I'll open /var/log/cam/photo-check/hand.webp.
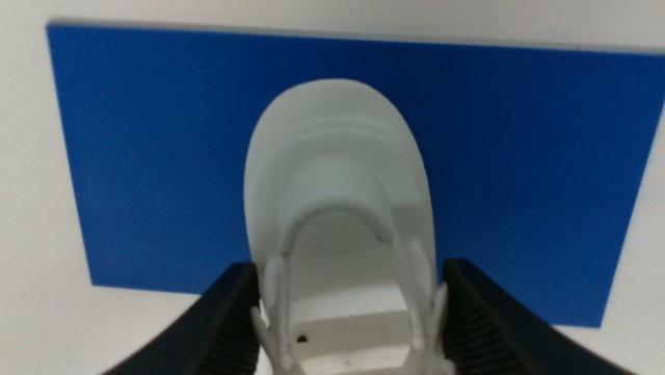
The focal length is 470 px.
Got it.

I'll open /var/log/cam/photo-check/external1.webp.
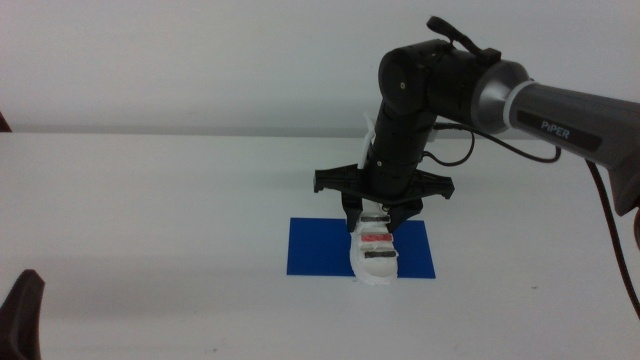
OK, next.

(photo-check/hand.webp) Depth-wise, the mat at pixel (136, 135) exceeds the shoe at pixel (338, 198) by 3.3 centimetres.
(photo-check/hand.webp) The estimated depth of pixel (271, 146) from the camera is 14.0 centimetres.
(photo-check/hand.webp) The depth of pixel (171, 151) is 15.3 centimetres.
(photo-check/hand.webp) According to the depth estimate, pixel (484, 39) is 13.5 centimetres from the camera.
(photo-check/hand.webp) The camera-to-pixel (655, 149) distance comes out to 14.1 centimetres.
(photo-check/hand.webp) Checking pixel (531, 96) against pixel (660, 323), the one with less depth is pixel (531, 96).
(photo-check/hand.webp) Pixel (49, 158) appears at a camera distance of 15.7 centimetres.
